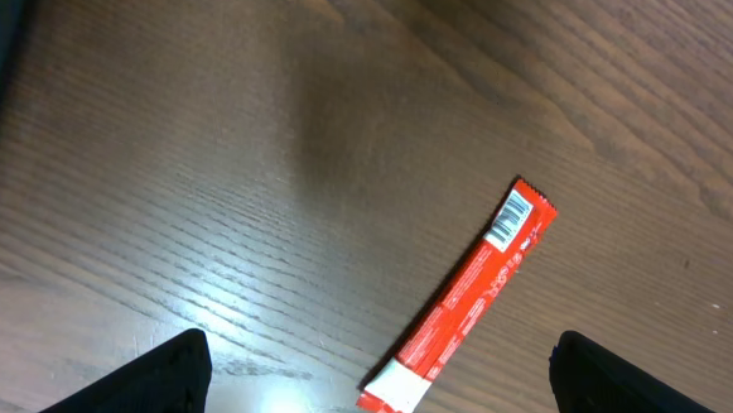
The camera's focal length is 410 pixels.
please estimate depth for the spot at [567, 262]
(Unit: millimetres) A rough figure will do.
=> It's roughly 243 millimeters from the lens.
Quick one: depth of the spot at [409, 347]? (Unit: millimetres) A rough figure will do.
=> The spot at [409, 347] sits about 227 millimeters away.
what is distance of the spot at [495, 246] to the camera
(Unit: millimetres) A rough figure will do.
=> It's 226 millimeters away.
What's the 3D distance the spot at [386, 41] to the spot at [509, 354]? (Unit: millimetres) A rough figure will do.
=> I'd say 195 millimeters.
